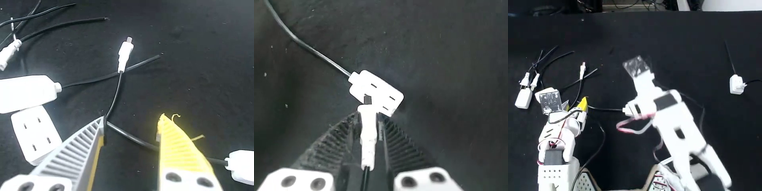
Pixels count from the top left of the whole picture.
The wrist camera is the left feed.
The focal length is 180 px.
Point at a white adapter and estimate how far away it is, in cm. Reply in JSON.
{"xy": [26, 93], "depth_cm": 15.6}
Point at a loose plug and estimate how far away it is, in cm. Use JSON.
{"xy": [126, 49], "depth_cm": 22.9}
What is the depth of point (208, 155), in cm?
19.1
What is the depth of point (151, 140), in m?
0.189
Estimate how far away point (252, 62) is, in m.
0.282
